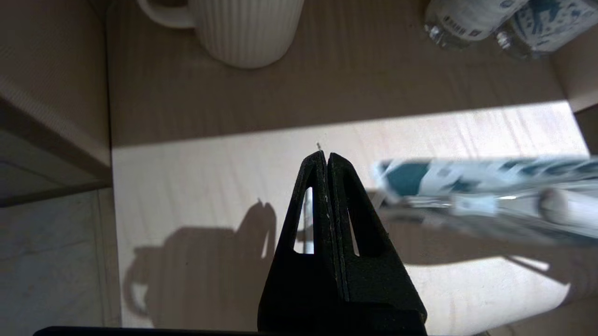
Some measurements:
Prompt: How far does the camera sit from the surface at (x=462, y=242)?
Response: 271 millimeters

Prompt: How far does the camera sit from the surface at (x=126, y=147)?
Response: 234 millimeters

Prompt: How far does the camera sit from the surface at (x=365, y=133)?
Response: 279 millimeters

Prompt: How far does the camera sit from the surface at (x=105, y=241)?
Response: 927 millimeters

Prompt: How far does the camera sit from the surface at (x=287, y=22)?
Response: 234 millimeters

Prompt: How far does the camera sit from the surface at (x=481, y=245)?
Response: 275 millimeters

